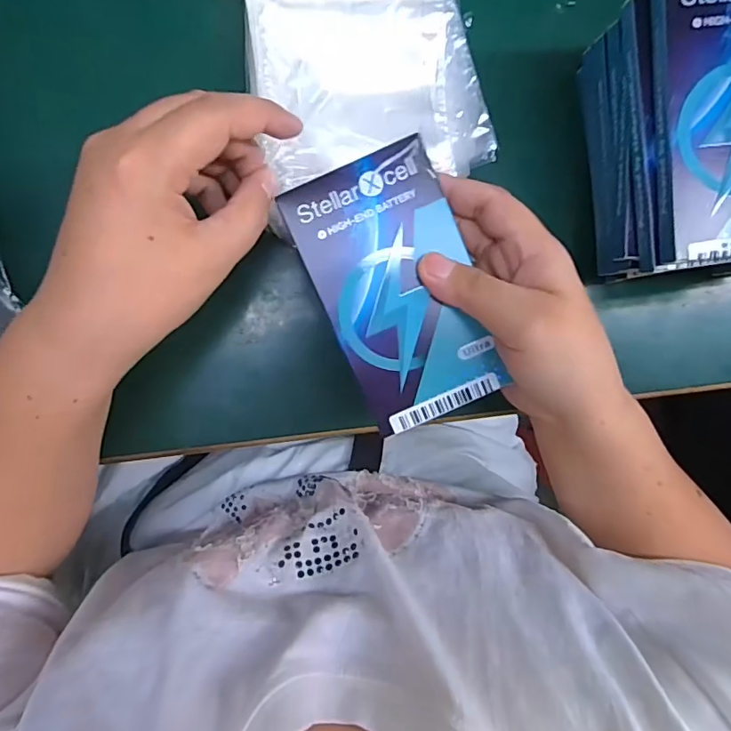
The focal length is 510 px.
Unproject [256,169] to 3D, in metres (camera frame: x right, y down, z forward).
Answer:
(-0.051, -0.093, 0.239)

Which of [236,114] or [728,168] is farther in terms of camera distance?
[728,168]

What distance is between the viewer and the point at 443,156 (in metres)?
0.301

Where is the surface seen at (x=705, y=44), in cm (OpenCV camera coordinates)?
(15.8, -14.9, 23.5)

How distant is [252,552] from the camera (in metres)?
0.248

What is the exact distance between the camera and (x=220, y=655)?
0.668 ft

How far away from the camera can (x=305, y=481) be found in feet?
1.041

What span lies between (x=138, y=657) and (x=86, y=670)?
1.8cm

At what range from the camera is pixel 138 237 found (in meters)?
0.192

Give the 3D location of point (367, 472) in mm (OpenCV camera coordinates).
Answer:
(2, 75, 353)

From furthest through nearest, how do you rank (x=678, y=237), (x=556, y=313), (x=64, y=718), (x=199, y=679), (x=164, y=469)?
1. (x=164, y=469)
2. (x=678, y=237)
3. (x=556, y=313)
4. (x=199, y=679)
5. (x=64, y=718)

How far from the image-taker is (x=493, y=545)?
0.246 meters

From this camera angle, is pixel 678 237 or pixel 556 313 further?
pixel 678 237

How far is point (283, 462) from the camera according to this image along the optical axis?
1.222ft

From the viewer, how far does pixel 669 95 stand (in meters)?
0.239

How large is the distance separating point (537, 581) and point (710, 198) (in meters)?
0.198

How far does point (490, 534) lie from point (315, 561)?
88 mm

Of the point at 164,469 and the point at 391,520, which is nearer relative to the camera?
the point at 391,520

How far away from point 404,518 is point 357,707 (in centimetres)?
9.3

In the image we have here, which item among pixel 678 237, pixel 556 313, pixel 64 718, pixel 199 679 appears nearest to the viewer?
pixel 64 718

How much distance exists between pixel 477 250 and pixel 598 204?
100 mm

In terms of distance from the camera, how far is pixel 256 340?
312 mm

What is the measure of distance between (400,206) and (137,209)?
119 millimetres
